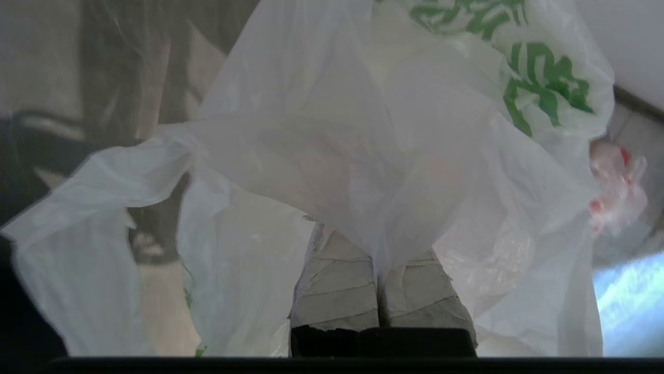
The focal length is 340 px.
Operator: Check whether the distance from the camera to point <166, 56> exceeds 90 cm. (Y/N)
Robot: N
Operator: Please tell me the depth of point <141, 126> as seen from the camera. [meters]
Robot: About 0.414 m from the camera.
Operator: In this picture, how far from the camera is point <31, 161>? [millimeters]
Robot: Point <31, 161> sits about 391 mm away.
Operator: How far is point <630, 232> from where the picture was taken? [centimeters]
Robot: Approximately 90.4 cm.
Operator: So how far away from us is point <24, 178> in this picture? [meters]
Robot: Looks like 0.396 m.
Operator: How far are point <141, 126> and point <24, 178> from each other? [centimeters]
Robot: About 14.8 cm.
